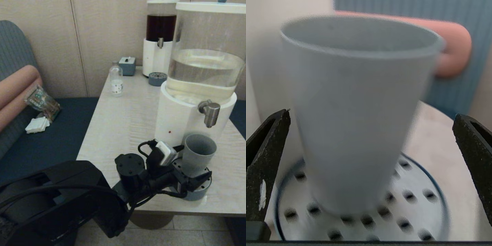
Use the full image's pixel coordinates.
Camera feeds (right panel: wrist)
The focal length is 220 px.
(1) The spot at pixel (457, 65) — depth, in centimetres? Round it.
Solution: 97 centimetres
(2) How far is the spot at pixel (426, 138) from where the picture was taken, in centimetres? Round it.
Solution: 34 centimetres
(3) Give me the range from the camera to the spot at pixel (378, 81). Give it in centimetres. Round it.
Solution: 9 centimetres
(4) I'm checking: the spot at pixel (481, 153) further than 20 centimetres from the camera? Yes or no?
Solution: no
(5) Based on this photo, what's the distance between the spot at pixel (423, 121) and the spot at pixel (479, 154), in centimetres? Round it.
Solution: 28 centimetres
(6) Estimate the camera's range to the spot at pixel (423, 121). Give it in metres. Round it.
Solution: 0.39 metres
